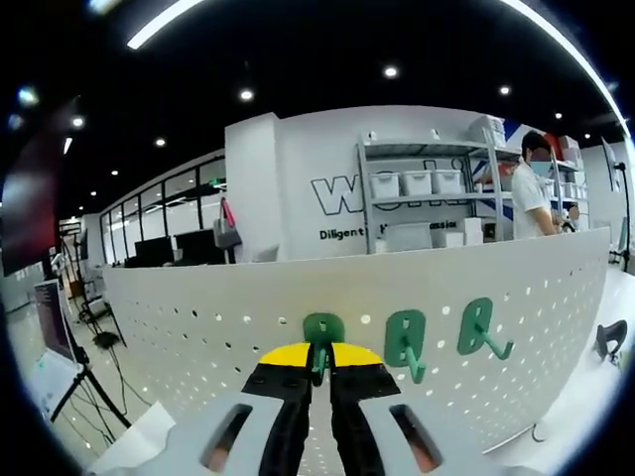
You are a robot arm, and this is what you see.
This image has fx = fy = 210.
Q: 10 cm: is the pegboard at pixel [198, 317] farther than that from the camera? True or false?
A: True
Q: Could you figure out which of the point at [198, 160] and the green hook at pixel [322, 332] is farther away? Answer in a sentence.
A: The more distant is the point at [198, 160].
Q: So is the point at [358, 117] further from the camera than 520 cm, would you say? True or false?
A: False
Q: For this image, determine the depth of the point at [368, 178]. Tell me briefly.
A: 182 cm, roughly.
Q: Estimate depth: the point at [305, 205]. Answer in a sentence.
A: That's 254 cm.
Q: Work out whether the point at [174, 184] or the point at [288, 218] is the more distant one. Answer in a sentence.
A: The farther one is the point at [174, 184].
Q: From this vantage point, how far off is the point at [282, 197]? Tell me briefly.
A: Depth: 240 cm.
